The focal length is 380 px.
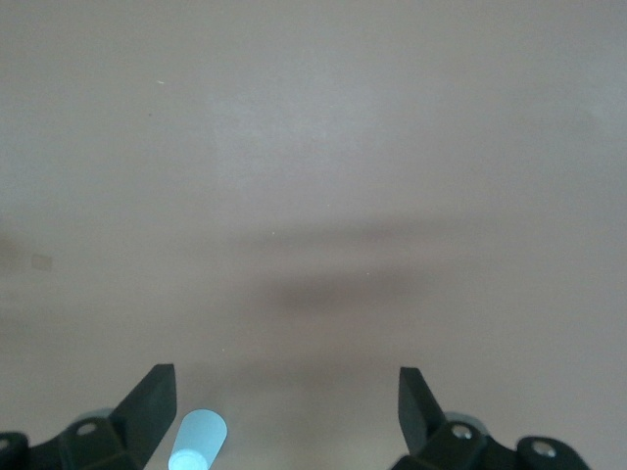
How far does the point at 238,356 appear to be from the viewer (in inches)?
23.48

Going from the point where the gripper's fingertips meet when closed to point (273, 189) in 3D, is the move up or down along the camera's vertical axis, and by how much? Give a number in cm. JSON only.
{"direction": "up", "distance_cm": 12.8}

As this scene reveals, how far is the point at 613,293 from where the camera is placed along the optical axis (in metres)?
0.579

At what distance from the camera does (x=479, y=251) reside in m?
0.565

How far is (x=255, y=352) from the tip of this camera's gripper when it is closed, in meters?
0.456

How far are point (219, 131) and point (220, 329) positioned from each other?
0.297m

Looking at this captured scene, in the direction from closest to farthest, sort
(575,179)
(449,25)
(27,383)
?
(449,25)
(575,179)
(27,383)

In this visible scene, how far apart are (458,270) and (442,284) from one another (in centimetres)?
3.2

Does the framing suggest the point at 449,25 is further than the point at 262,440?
No

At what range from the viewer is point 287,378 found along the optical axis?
60.4cm

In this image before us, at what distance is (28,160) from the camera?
1.767 feet

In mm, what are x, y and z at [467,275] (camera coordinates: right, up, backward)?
(230, -59, -572)

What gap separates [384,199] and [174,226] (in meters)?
0.310

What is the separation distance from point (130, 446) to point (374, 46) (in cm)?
52.9

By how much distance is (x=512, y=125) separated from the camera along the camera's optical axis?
532mm

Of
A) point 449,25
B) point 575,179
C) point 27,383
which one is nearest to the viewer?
point 449,25

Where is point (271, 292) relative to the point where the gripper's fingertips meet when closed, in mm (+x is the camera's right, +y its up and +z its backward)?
(-56, -25, -412)

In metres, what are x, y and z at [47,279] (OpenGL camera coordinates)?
(-0.409, -0.066, -0.572)

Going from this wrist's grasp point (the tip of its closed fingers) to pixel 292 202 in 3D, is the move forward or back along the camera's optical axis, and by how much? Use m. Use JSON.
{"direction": "forward", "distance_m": 0.387}

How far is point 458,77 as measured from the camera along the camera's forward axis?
1.705 feet

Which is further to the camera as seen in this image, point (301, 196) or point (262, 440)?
point (262, 440)

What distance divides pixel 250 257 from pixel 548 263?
1.475ft

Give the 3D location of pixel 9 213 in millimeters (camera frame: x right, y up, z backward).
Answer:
(-452, 33, -553)

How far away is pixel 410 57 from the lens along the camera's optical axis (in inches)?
20.26

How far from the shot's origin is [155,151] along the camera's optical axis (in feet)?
1.760

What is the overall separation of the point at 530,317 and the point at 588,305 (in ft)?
0.297

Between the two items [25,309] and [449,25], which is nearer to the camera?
[449,25]
